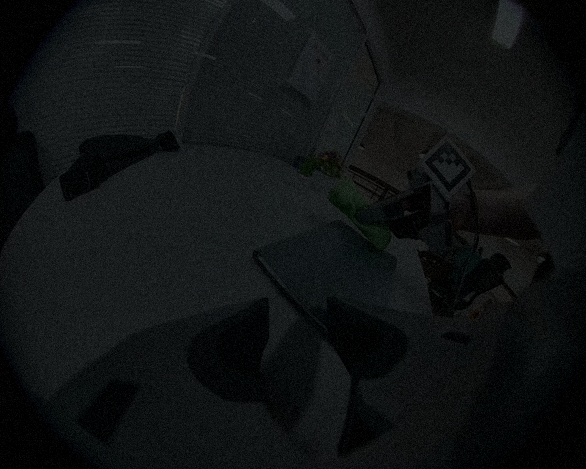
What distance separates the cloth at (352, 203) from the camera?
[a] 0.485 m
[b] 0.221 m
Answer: b
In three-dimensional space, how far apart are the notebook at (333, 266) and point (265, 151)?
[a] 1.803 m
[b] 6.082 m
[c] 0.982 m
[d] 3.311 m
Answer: c
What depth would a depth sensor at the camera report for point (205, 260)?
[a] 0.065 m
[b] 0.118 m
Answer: b
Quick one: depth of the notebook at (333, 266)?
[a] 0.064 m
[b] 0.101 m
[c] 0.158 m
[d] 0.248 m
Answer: c
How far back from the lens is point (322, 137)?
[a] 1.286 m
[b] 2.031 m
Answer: a
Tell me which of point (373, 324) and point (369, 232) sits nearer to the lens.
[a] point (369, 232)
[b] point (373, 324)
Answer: b
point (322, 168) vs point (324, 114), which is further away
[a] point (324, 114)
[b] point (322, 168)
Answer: a
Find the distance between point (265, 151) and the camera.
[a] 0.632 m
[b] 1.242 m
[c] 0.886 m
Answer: c
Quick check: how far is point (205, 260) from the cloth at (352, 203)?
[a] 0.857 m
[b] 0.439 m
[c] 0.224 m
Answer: c
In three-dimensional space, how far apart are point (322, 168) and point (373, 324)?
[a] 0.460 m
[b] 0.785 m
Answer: a
